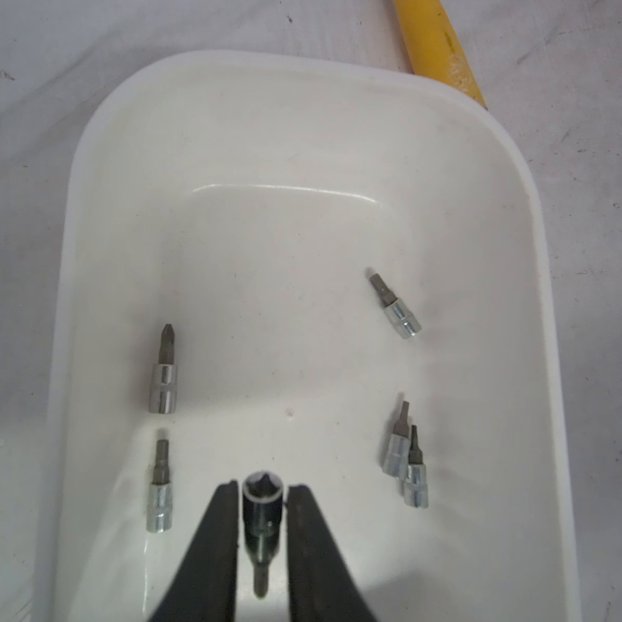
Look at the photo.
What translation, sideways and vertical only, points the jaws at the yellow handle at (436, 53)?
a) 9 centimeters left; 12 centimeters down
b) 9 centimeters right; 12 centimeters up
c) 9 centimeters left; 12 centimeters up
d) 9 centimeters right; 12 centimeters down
b
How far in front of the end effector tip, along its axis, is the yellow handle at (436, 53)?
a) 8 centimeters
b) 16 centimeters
b
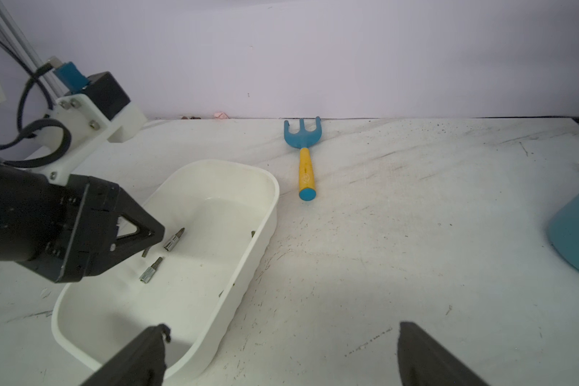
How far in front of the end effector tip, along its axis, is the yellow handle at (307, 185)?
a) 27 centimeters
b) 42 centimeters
a
